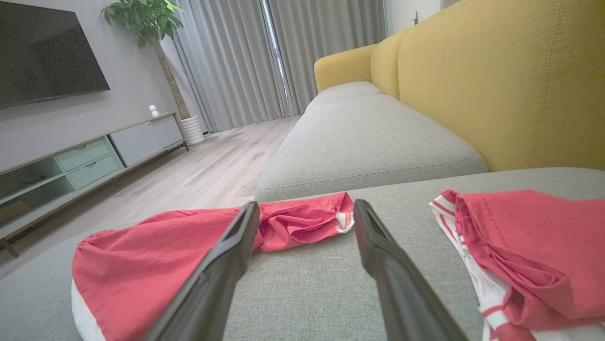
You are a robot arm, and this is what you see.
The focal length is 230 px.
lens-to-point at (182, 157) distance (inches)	104.6
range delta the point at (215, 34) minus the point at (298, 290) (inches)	118.9
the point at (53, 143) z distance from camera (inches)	70.5
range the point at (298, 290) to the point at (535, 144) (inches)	20.4
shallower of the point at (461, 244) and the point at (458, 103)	point at (461, 244)
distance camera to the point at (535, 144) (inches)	16.5
